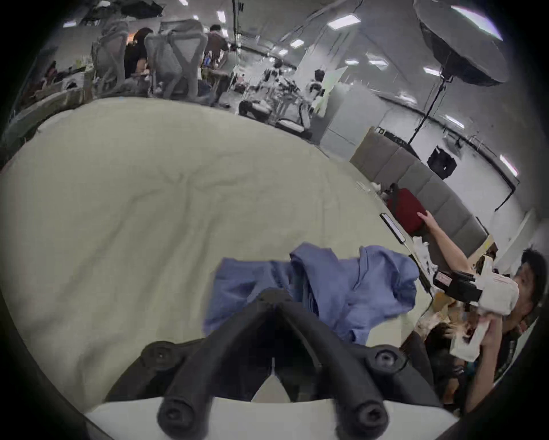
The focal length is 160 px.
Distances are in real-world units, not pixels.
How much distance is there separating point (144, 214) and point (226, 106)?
166.21 inches

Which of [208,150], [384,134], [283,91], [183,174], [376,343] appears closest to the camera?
[376,343]

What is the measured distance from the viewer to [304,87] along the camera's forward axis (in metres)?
2.246

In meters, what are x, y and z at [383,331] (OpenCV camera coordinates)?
(0.181, 0.187, 0.192)

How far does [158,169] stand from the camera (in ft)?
0.769

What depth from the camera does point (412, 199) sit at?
25.81 inches

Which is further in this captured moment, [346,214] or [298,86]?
[298,86]

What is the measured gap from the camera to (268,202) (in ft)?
0.999

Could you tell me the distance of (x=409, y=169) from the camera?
0.747 meters

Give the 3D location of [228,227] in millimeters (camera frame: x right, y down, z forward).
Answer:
(-65, 9, 220)

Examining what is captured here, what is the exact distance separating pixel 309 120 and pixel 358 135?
43.28 inches

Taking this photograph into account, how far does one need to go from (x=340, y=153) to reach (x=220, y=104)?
10.347 feet

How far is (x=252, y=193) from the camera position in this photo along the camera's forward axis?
303 millimetres

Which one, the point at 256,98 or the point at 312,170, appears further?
the point at 256,98

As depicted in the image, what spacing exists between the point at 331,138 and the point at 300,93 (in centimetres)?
111.1

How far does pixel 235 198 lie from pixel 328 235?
190 millimetres

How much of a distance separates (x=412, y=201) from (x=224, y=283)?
933 millimetres

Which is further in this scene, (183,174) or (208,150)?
(208,150)

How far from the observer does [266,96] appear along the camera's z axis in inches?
119.25

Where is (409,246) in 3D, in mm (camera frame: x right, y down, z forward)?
(586, 114, 546)

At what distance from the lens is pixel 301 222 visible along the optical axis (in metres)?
0.304

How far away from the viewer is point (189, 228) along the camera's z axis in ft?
0.620

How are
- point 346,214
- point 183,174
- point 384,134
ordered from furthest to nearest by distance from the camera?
point 384,134
point 346,214
point 183,174
